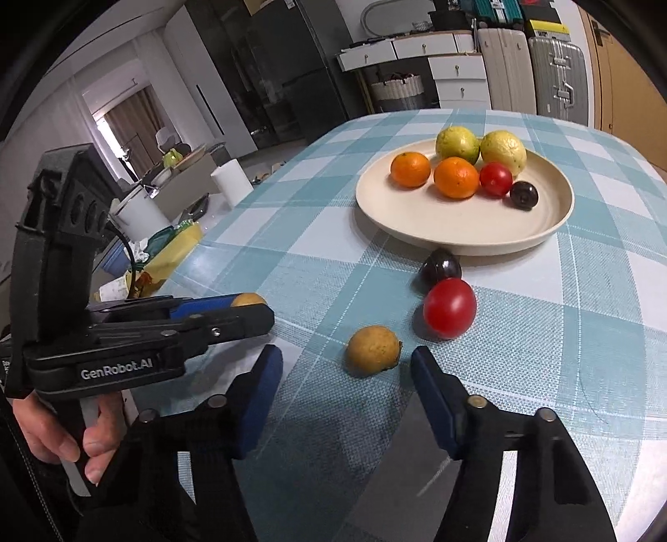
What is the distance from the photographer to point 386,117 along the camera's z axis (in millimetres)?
471

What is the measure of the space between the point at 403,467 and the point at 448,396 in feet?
0.166

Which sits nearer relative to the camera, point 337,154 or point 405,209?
point 405,209

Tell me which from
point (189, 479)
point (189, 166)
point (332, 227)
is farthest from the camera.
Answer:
point (189, 166)

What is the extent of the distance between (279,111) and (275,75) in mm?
470

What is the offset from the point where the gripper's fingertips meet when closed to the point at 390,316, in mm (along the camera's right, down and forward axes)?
(27, -19, 26)

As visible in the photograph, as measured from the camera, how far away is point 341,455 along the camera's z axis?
0.110 m

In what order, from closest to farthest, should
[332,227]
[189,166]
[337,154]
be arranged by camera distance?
[332,227]
[337,154]
[189,166]

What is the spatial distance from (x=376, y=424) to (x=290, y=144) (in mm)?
2872

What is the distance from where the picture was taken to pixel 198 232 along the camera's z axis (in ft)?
1.585

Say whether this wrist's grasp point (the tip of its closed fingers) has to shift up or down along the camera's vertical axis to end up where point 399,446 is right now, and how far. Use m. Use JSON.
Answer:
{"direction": "down", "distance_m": 0.040}

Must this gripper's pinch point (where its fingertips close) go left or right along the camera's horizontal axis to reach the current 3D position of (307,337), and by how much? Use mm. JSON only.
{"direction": "left", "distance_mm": 26}

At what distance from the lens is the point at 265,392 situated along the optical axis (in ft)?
0.302

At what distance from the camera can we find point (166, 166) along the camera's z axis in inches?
38.52

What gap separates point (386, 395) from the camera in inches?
4.89

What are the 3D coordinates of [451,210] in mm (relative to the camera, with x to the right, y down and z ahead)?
(90, -66, 196)

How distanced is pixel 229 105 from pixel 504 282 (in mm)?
3149

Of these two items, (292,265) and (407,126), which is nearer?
(292,265)

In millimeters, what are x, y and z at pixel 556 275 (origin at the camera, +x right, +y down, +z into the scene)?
(141, -9, 128)

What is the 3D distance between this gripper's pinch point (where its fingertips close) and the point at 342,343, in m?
0.025

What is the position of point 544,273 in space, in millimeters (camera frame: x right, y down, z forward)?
(133, -10, 133)

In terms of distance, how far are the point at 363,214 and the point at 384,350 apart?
0.155m

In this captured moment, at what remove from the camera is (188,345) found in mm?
100

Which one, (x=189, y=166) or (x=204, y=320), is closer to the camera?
(x=204, y=320)

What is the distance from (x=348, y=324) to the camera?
0.161 meters

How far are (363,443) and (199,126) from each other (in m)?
3.670

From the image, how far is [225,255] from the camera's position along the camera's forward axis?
27.7cm
